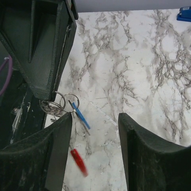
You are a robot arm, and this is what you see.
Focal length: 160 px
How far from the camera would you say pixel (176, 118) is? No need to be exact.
About 36 centimeters from the camera.

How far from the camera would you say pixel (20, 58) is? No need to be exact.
About 13 centimeters from the camera.

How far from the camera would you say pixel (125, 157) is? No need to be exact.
About 11 centimeters from the camera.

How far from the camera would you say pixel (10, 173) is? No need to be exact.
About 5 centimeters from the camera.

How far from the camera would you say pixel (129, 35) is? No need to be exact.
About 53 centimeters from the camera.

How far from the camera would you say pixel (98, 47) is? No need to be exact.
About 51 centimeters from the camera.

